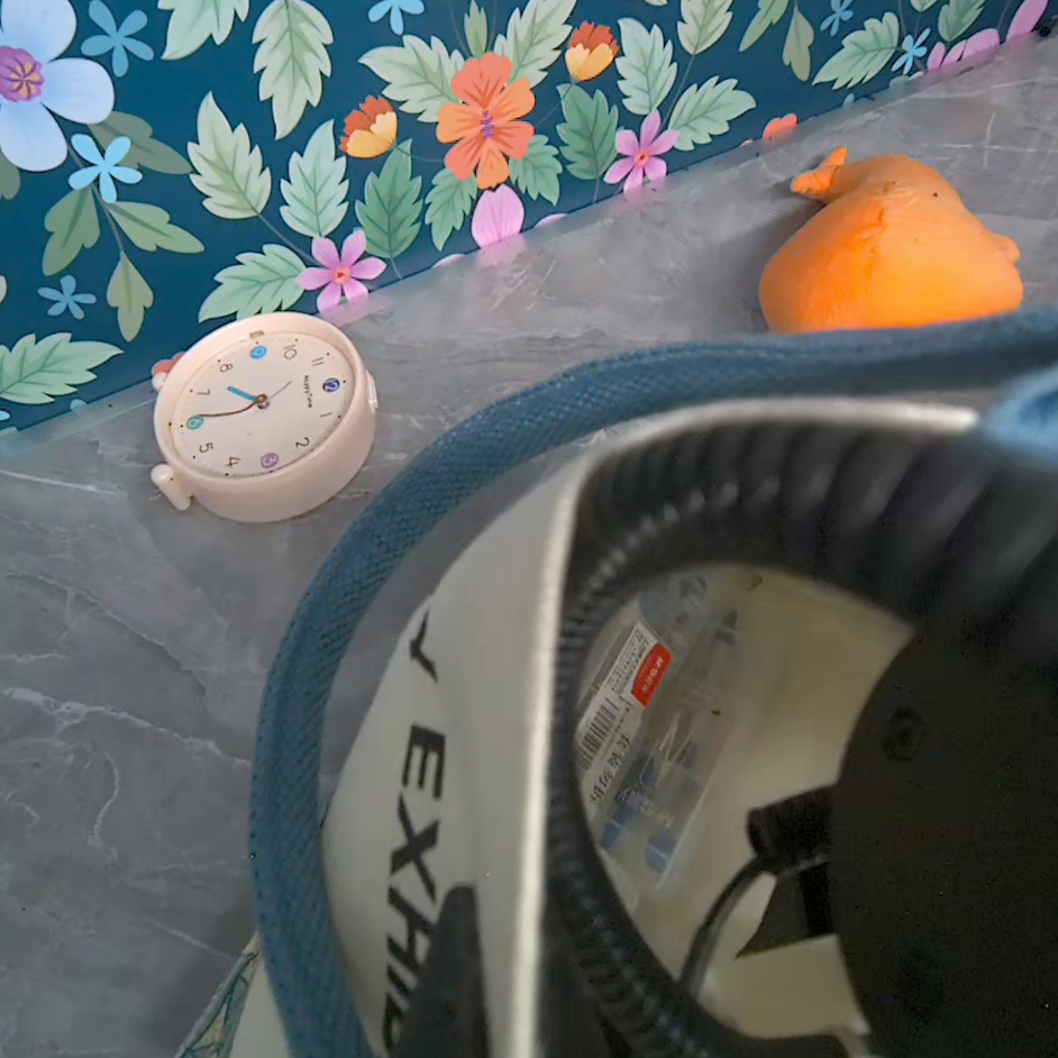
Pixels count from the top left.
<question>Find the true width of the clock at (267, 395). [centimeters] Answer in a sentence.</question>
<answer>The clock at (267, 395) has a width of 13.1 cm.</answer>
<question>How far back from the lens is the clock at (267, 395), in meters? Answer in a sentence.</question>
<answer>The clock at (267, 395) sits 0.454 m from the camera.</answer>
